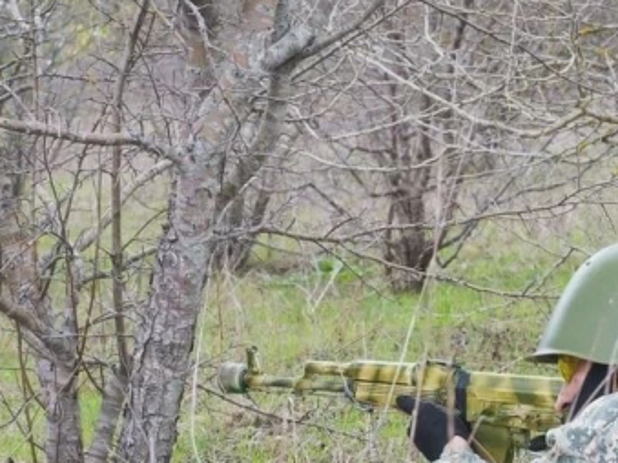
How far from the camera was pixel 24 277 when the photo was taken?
387 cm

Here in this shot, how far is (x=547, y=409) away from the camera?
144 inches

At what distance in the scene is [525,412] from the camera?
3716mm

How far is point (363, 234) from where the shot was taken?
12.9ft

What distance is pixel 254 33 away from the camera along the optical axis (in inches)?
157

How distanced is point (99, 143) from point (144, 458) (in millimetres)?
1056

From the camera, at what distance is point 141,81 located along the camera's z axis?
4.12 meters

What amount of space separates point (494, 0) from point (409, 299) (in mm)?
2280

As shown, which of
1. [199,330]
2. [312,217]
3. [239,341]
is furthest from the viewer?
[312,217]

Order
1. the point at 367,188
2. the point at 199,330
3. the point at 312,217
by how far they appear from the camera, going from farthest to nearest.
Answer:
1. the point at 312,217
2. the point at 367,188
3. the point at 199,330

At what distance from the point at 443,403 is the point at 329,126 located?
5.44 m

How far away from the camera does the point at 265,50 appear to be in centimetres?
392

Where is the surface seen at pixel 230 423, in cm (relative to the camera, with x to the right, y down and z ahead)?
(-34, 82, 537)

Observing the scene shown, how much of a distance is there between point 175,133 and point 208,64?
45cm

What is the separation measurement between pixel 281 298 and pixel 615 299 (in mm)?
4589

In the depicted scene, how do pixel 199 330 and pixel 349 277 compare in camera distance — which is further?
pixel 349 277

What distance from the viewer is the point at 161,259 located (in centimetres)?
384

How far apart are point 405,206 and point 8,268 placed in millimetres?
5508

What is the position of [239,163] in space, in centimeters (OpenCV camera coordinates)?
(-22, -22, 406)

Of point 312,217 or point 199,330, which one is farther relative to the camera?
point 312,217

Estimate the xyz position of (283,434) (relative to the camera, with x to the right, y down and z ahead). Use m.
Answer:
(-0.08, 0.62, 3.85)

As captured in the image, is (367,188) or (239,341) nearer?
(239,341)

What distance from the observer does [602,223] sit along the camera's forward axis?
27.4 ft
